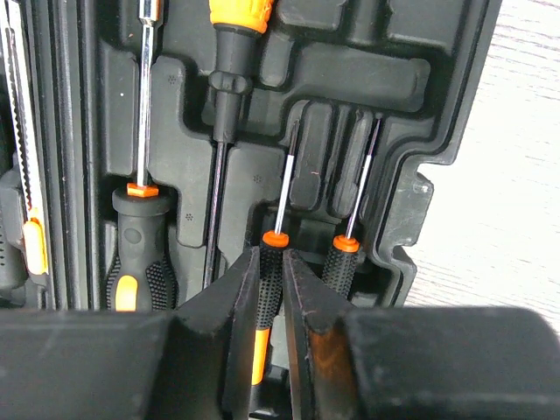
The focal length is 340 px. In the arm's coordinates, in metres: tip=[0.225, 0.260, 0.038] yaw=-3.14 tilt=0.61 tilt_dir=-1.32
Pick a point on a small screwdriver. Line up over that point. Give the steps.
Small screwdriver: at (274, 261)
Spot straight below the gripper: (270, 255)
Error right in the image ≈ 0.002 m
Error up in the image ≈ -0.001 m
Image right, in the arm's axes = (cos(yaw), sin(yaw)) = (cos(-3.14), sin(-3.14)) = (-1.000, -0.002)
Image up, in the arm's axes = (-sin(yaw), cos(yaw)) = (0.002, -1.000)
Move = error right × image right + error up × image up = 0.002 × (-1.000, -0.002) + (-0.001) × (0.002, -1.000) = (-0.002, 0.001) m
Goal = tip + move = (0.225, 0.260) + (-0.002, 0.001) = (0.223, 0.261) m
Distance to move = √((-0.002)² + 0.001²) = 0.002 m
Lined up to begin with (within 0.02 m)? 0.002 < 0.02, so yes
